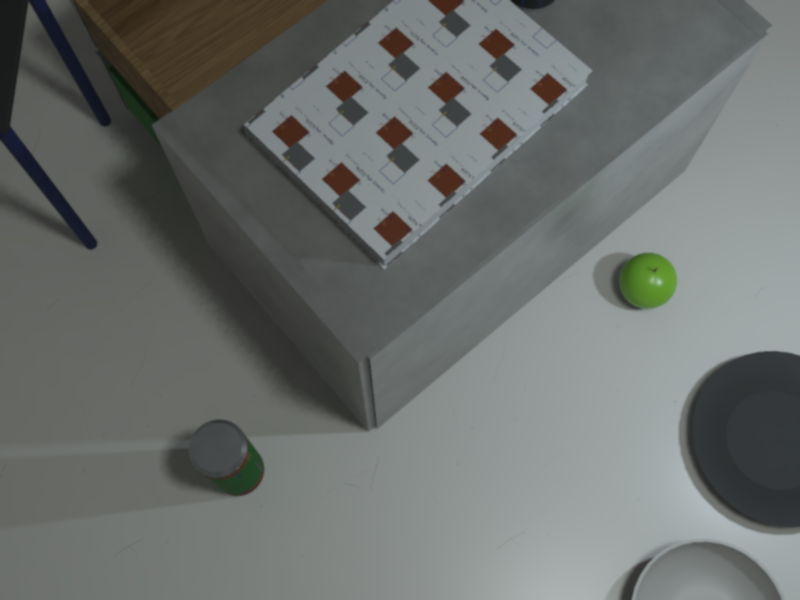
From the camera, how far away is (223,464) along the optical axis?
0.907m

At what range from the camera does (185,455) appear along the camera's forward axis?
3.424ft

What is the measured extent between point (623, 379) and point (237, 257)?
425 millimetres

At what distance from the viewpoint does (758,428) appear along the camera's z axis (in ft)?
3.441

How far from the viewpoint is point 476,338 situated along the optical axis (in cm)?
104.7

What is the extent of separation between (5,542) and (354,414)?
37.4cm

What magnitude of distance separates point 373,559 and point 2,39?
0.594 metres

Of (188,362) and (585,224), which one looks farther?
(188,362)

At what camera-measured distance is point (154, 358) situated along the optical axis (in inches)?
42.41

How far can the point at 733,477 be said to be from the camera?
1027mm

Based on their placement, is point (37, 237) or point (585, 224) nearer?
point (585, 224)

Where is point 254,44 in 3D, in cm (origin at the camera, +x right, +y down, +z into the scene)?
(-14.9, -26.1, 103.0)

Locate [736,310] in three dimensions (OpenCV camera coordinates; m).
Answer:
(0.366, 0.011, 1.095)

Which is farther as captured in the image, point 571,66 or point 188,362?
point 188,362

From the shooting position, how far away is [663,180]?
3.599 feet

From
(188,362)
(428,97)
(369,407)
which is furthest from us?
(188,362)

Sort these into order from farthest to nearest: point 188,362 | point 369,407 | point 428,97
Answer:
point 188,362 → point 369,407 → point 428,97

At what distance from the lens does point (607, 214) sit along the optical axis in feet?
3.351

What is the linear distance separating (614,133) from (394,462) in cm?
40.7

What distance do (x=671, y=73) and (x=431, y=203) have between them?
0.251 metres

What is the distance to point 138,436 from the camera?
1.050 m

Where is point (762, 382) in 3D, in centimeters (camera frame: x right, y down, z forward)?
(38.2, 8.7, 106.1)

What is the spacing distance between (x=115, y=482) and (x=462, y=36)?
566mm
